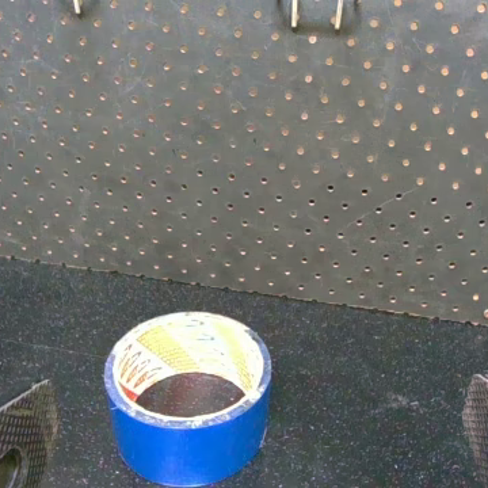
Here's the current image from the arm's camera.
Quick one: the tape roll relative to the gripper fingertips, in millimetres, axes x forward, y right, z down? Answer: (196, -50, 48)
